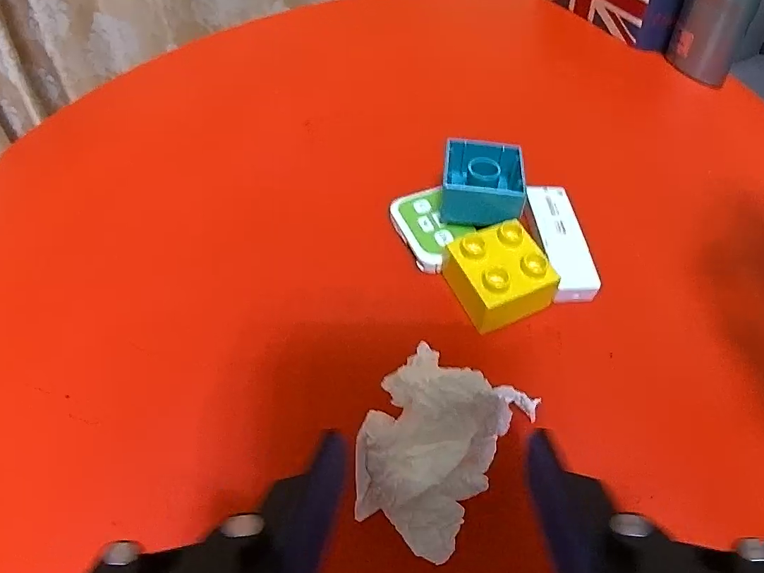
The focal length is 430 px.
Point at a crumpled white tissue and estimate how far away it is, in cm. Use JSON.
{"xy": [432, 447], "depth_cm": 10.6}
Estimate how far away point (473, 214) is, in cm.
15.9
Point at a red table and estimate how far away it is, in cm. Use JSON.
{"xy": [185, 211], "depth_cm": 18.1}
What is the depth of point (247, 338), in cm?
15.0
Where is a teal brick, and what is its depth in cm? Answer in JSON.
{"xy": [483, 186], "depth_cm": 15.9}
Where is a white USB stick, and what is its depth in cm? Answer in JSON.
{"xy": [566, 246], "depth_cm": 16.8}
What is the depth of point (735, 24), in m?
0.236
